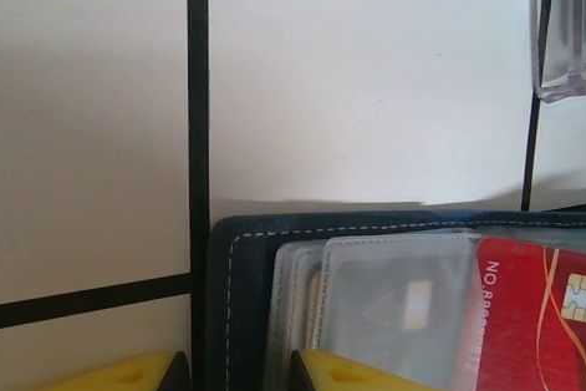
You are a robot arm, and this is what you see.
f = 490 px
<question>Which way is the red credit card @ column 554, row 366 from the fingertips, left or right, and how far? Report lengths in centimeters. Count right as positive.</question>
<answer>+7.5</answer>
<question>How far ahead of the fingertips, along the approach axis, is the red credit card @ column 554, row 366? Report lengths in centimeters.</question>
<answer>1.7</answer>
